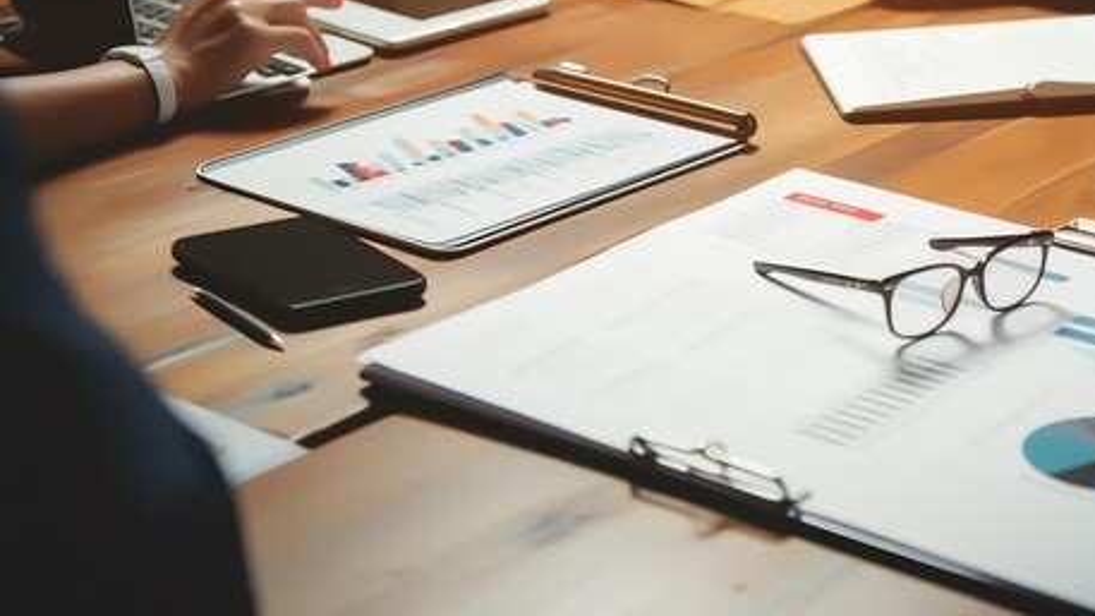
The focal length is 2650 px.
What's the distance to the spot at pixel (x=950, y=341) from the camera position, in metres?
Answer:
1.22m.
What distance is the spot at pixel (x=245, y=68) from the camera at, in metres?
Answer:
1.53m.
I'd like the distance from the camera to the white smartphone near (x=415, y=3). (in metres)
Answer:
1.71m.
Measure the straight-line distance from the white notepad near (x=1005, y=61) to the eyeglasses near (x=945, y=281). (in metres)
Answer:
0.34m.
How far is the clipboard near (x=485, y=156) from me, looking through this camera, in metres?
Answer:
1.45m.
